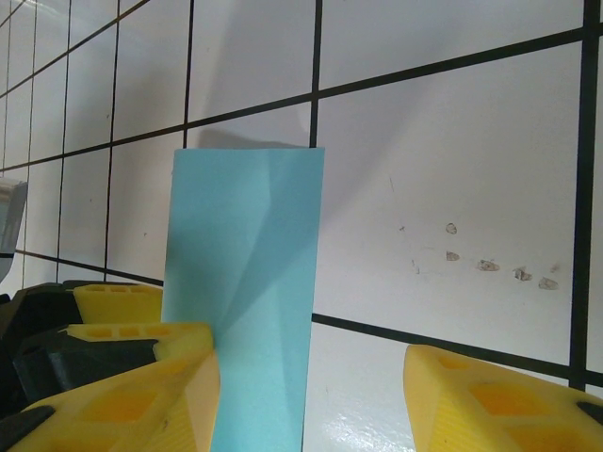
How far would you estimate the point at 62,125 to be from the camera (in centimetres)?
35.8

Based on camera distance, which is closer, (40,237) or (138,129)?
(138,129)

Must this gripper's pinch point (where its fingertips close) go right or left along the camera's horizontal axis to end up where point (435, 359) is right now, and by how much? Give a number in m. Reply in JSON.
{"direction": "right", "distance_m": 0.027}

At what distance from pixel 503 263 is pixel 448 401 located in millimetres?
70

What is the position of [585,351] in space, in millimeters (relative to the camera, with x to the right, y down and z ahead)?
(82, 35, 106)

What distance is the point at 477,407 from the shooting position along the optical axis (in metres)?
0.063

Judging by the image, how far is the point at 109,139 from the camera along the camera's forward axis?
0.295 metres

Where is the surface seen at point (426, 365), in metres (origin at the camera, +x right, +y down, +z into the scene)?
(0.026, 0.028, 0.078)

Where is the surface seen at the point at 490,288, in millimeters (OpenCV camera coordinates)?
(62, 19, 122)

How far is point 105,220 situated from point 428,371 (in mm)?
286

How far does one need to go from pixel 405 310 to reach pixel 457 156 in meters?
0.059

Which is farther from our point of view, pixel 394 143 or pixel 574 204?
pixel 394 143

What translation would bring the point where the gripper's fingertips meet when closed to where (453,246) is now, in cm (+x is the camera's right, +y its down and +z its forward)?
(5.1, -2.9, 3.7)

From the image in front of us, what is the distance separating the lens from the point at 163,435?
0.062 metres

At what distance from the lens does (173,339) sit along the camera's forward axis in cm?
16.1

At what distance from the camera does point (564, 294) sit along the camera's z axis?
0.110 metres

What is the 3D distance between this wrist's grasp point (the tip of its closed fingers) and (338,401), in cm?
7.5

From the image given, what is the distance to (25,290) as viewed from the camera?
193mm

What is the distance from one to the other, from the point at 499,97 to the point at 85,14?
368 millimetres

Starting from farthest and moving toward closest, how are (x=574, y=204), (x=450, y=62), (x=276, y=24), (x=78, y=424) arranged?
(x=276, y=24), (x=450, y=62), (x=574, y=204), (x=78, y=424)

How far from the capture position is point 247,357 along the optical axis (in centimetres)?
18.7

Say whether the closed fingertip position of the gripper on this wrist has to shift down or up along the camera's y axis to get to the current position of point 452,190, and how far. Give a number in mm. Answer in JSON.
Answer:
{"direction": "up", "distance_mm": 48}

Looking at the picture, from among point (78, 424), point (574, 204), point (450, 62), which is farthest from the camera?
point (450, 62)

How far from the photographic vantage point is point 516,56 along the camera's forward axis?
11.9 centimetres

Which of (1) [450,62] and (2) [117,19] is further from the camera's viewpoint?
(2) [117,19]

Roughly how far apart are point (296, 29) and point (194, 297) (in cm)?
14.7

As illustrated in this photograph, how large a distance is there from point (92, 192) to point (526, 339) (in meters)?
0.320
